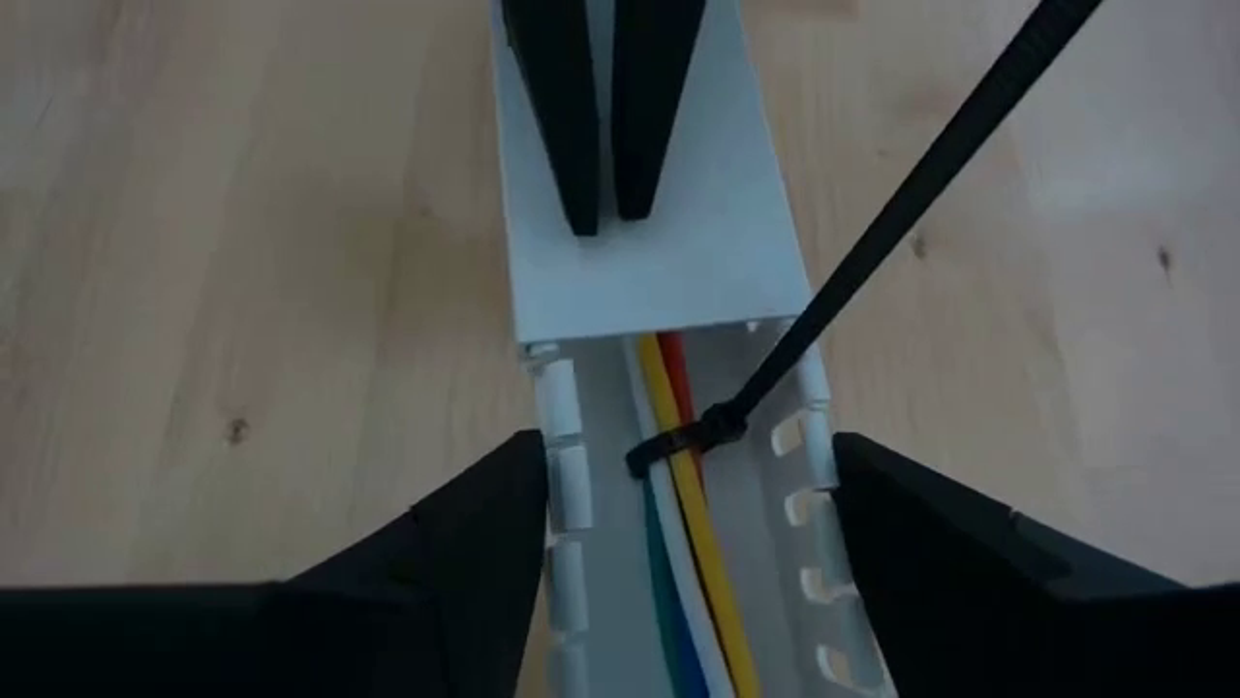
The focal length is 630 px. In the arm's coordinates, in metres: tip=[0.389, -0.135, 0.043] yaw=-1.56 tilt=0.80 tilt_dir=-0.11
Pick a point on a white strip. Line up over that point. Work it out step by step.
White strip: at (661, 475)
Going straight down, the gripper lands at: (672, 475)
Offset right in the picture ≈ -0.002 m
Offset up in the picture ≈ 0.001 m
Picture right, in the arm's axes = (cos(yaw), sin(yaw)) = (cos(-1.56), sin(-1.56)) = (0.011, -1.000)
Picture up, in the arm's axes = (-sin(yaw), cos(yaw)) = (1.000, 0.011)
Move = offset right · picture right + offset up · picture up = -0.002 · (0.011, -1.000) + 0.001 · (1.000, 0.011) = (0.001, 0.002) m
New position = tip + move = (0.389, -0.135) + (0.001, 0.002) = (0.390, -0.133) m
Length of the move = √(0.001² + 0.002²) = 0.002 m
Lined up before the move (within 0.02 m)? 0.002 < 0.02, so yes
